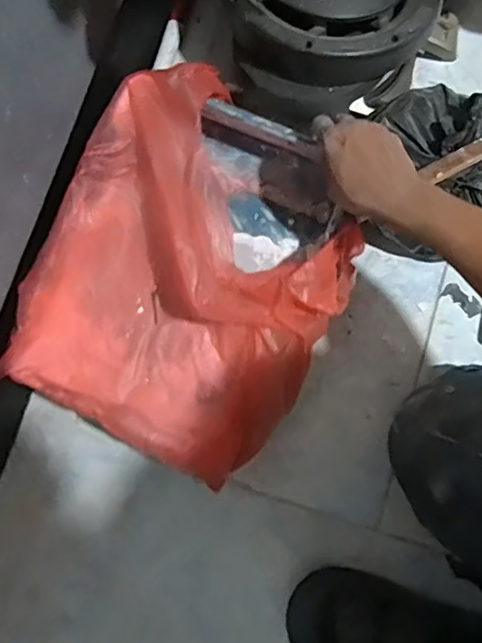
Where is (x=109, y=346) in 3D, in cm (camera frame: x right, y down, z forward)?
(-14.1, 1.5, 68.6)

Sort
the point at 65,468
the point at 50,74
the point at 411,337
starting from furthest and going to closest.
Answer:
the point at 65,468 > the point at 411,337 > the point at 50,74

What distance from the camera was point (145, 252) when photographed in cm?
66.8

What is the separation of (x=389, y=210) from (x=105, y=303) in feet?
1.16

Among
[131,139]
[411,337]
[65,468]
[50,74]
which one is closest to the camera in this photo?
[50,74]

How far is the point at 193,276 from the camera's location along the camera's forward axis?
1.908 ft

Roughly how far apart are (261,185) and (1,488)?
0.48 meters

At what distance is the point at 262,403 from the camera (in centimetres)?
65.3

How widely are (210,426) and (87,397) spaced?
0.14 metres

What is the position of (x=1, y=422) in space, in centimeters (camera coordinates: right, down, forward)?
(-28.2, 10.4, 79.2)

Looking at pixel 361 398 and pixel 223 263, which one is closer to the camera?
pixel 223 263

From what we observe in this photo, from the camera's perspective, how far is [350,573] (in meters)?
0.70

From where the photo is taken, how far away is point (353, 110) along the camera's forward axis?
0.63m

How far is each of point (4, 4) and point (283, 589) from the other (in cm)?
68.2

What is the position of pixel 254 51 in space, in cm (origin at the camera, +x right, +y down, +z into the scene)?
(1.4, -33.4, 63.7)

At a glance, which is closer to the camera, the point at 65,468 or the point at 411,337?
the point at 411,337

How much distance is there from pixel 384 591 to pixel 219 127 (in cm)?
56.2

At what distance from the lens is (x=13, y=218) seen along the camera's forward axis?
0.60 meters

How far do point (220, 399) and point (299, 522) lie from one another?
0.19 m

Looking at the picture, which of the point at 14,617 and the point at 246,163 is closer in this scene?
the point at 246,163

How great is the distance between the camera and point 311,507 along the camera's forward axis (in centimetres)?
73.8

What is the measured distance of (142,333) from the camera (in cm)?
67.6

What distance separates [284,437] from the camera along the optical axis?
0.73 meters
